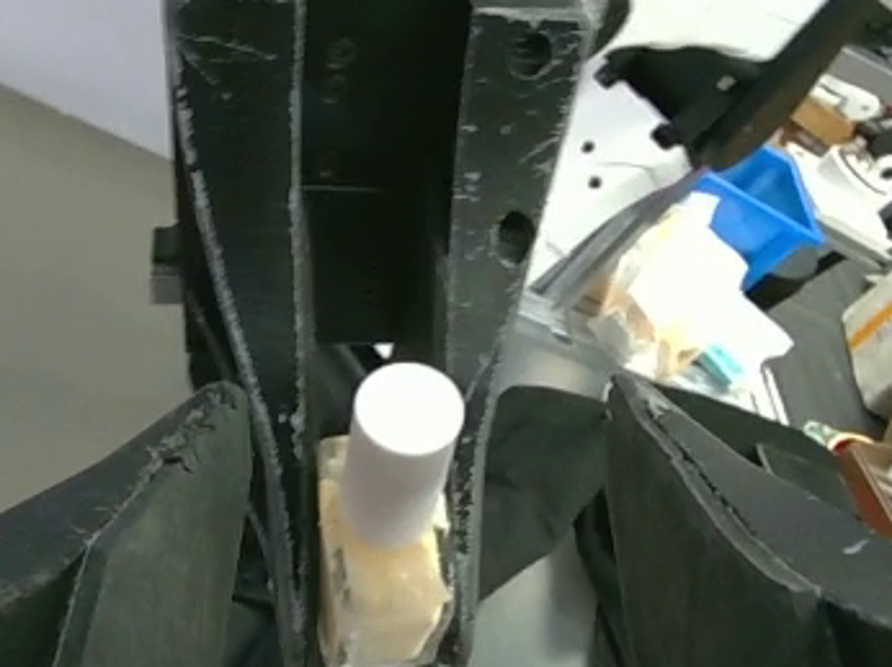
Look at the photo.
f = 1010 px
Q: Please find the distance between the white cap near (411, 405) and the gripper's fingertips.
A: About 0.5cm.
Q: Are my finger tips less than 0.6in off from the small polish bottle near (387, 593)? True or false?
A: False.
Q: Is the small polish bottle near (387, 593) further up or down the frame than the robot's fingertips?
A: Down.
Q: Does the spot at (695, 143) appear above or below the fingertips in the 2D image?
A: Above.
